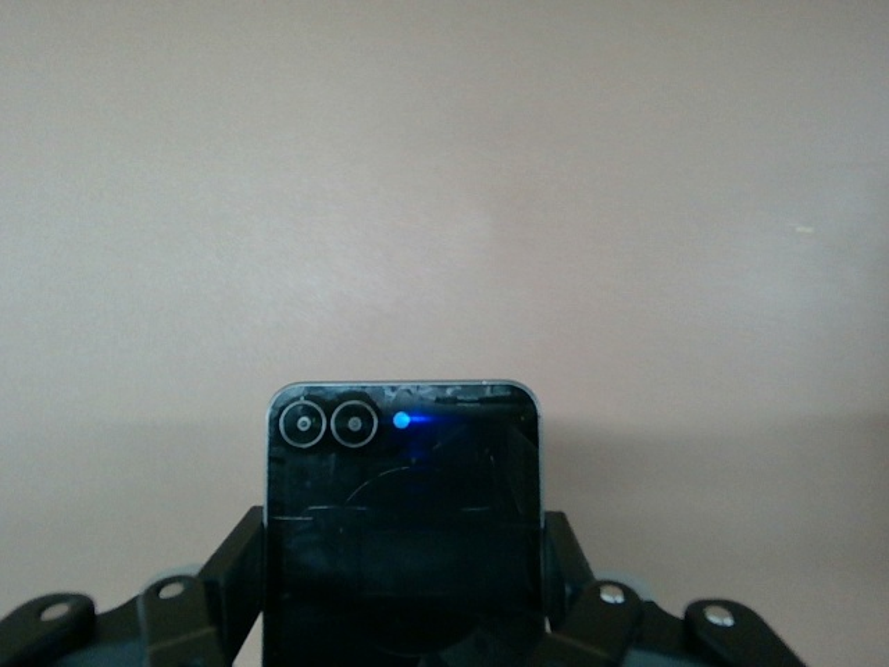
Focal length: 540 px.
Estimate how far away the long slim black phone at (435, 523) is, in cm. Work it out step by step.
Actual span ≈ 7.2 cm
Opposite edges: (266, 523), (542, 523)
Span in pixels = 542 - 266 = 276 px
Distance from the camera = focal length * actual span / span in pixels = 540 * 7.2 / 276 = 14.1 cm
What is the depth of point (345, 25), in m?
0.312
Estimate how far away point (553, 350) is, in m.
0.311
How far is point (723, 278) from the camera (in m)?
0.316
